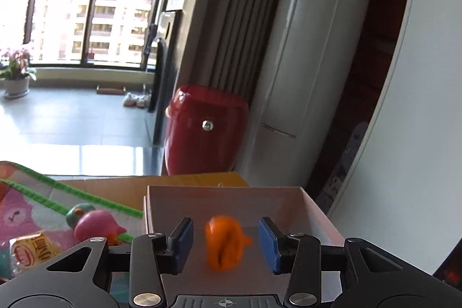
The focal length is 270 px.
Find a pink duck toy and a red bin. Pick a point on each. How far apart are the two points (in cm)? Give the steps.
Pink duck toy: pixel (97, 223), depth ≈ 24.3 cm
Red bin: pixel (207, 124), depth ≈ 72.8 cm
Difference in the image plane ≈ 18.0 cm
Depth difference = 72.8 − 24.3 = 48.5 cm
Distance = √(difference in the image plane² + depth difference²) = √(18.0² + 48.5²) = 51.7 cm
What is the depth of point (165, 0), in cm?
200.2
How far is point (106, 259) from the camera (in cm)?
8.3
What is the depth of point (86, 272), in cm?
6.8
